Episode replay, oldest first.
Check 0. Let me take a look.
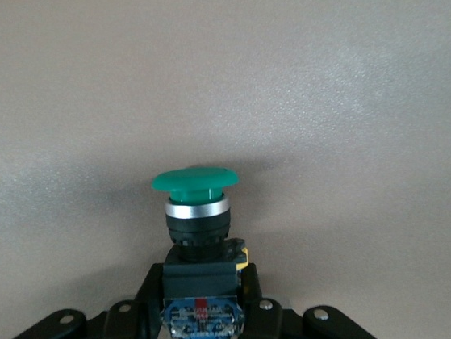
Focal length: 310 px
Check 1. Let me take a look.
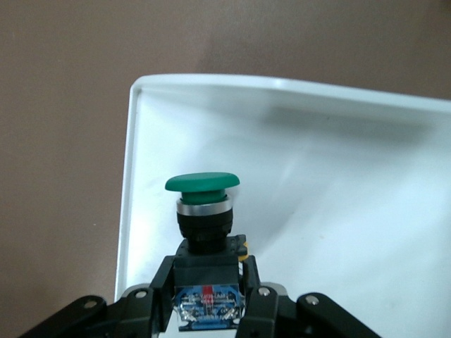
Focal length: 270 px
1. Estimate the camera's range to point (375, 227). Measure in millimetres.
208
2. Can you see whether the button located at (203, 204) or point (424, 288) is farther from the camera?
point (424, 288)
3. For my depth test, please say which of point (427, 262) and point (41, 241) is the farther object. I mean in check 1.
point (41, 241)
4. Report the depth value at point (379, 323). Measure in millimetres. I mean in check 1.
220
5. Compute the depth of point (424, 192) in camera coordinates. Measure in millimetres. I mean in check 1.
201
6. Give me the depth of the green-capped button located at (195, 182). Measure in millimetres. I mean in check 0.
128
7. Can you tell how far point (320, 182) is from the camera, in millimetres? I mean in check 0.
157
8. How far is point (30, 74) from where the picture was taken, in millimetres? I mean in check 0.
158
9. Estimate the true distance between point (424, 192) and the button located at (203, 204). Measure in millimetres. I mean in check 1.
172
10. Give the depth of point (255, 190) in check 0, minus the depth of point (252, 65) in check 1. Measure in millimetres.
-83
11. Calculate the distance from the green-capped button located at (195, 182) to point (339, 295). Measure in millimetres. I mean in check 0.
99
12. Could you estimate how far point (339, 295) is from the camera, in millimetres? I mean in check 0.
162
